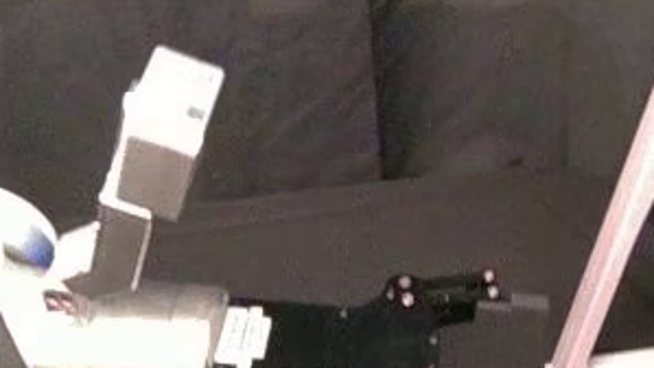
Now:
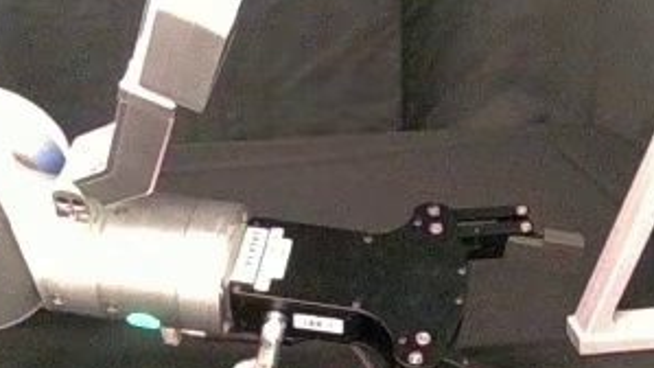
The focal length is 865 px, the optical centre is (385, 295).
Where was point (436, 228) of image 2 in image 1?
[408, 300]
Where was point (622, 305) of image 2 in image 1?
[597, 350]
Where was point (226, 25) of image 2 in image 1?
[196, 136]
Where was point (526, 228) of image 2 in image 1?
[493, 294]
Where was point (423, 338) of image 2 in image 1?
out of view
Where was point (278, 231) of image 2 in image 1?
[258, 310]
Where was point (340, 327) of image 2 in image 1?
out of view
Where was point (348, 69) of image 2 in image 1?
[327, 123]
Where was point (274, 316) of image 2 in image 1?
out of view
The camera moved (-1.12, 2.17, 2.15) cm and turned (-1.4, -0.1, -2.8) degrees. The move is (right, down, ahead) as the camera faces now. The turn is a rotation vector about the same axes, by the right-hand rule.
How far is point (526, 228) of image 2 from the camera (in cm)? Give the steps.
Same point in image 1: (493, 294)
Lens distortion: small
Without the rotation = (493, 294) rotated by (1.4, 0.1, 2.8) degrees = (495, 278)
Disparity in y = 278 - 228 = 50 px
Pixels from centre = 278 - 295 = -17 px
Depth = (focal length × move down - pixels from centre × move ahead) / disparity = (865 × 2.17 - (-17) × 2.15) / 50 = (1877.05 - (-36.55)) / 50 = 1913.6 / 50 = 38.3 cm
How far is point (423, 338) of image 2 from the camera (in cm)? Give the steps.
Same point in image 1: out of view, so can't triangulate
Estimated depth ≈ 34.4 cm
